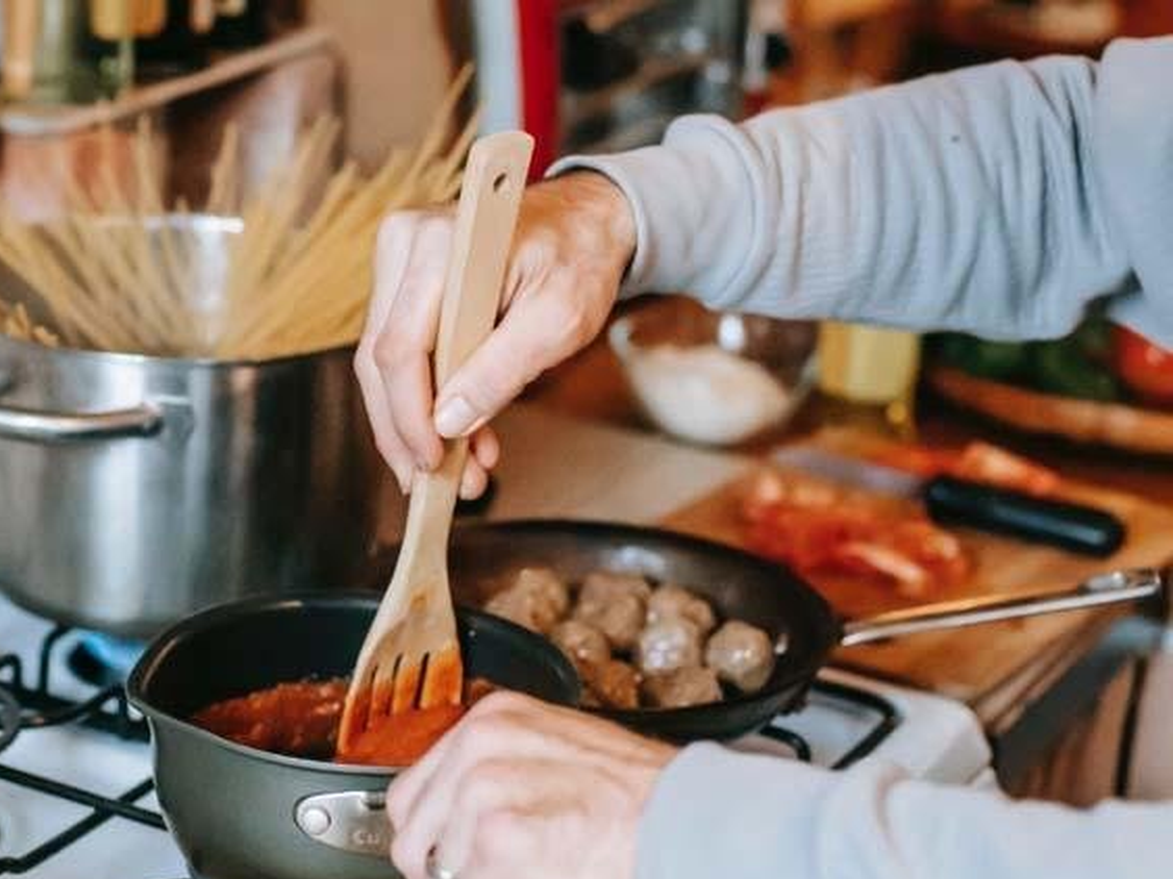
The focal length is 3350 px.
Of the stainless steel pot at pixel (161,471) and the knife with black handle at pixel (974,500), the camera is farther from the knife with black handle.
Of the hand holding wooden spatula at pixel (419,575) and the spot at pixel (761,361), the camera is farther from the spot at pixel (761,361).
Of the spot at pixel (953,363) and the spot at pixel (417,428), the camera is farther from the spot at pixel (953,363).
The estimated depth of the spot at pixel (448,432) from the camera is 1.51 m.
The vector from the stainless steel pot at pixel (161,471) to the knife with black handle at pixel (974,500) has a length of 0.59 m.
